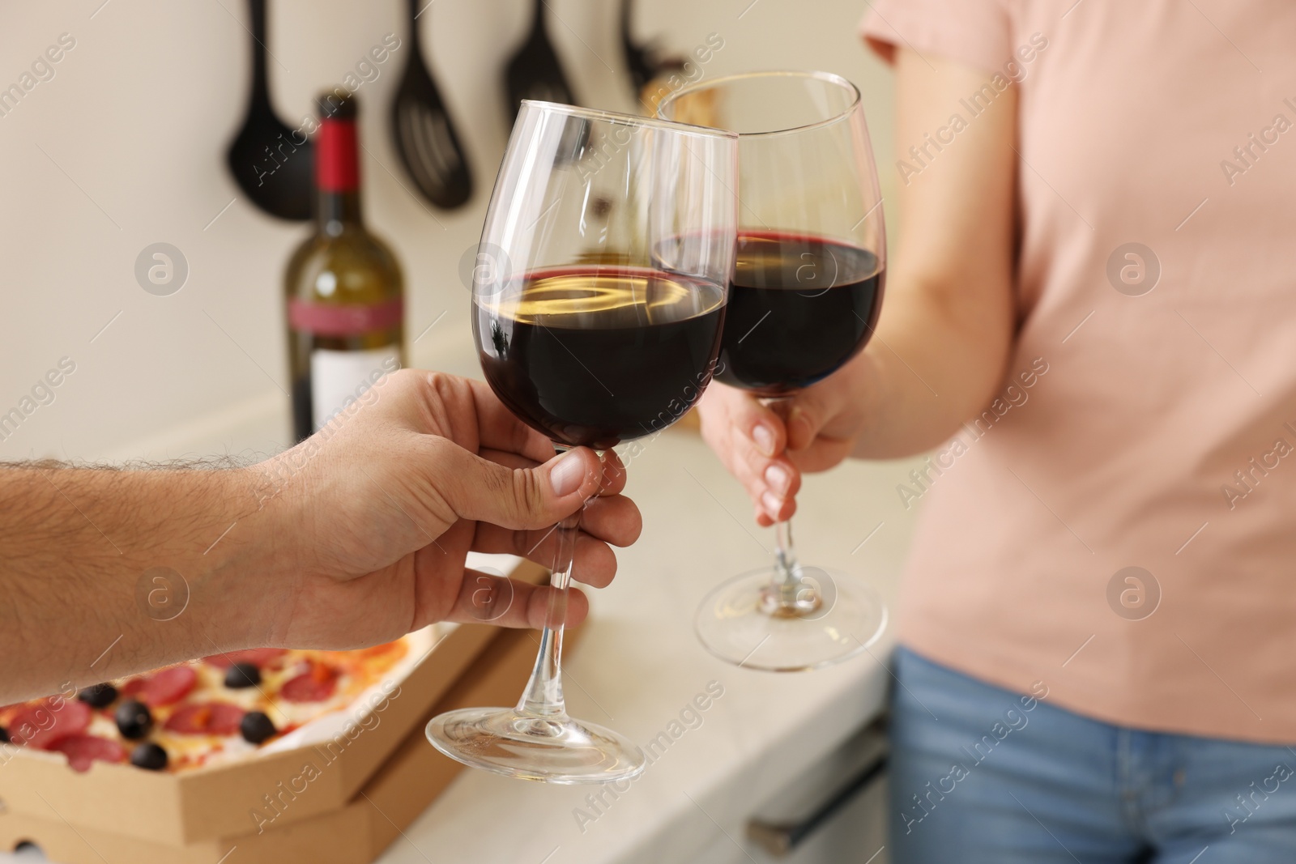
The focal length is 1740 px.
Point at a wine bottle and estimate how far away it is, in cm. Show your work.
Location: (341, 285)
Edges: (323, 425), (343, 99)
Size in the image = √((343 − 323)² + (425 − 99)²) = 327 px
Real size ≈ 20.1 cm
Depth = focal length × real size / size in the image = 1740 × 20.1 / 327 = 107.0 cm
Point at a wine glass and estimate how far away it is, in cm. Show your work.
Location: (593, 349)
Edges: (530, 779), (628, 116)
Size in the image = √((628 − 530)² + (779 − 116)²) = 670 px
Real size ≈ 25.1 cm
Depth = focal length × real size / size in the image = 1740 × 25.1 / 670 = 65.2 cm
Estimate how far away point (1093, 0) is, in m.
0.914
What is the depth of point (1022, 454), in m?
0.969
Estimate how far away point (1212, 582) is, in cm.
91.4
